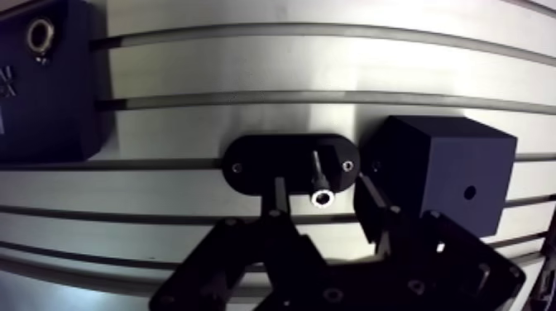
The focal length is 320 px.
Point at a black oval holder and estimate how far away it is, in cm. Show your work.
Position in the image: (248, 161)
Edges: (222, 166), (359, 162)
Span in pixels = √((359 - 222)² + (166 - 162)²) = 137 px
True span ≈ 10.3 cm
Depth = focal length · true span / span in pixels = 320 · 10.3 / 137 = 24.1 cm
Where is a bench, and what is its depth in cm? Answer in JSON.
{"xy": [248, 66], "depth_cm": 22.1}
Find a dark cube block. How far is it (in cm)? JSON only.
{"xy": [443, 169], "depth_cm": 16.9}
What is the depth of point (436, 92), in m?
0.224
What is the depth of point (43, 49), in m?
0.197
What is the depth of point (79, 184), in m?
0.250
